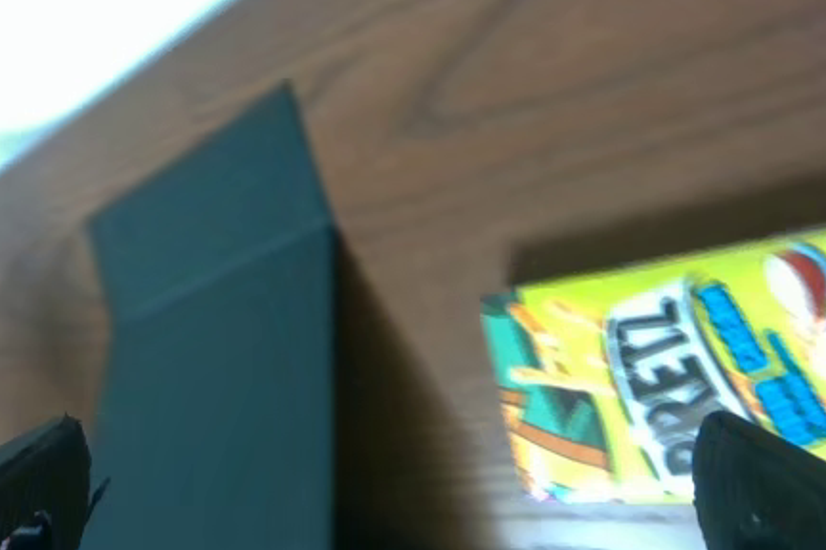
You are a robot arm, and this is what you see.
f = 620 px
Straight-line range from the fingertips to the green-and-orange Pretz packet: 0.149m.
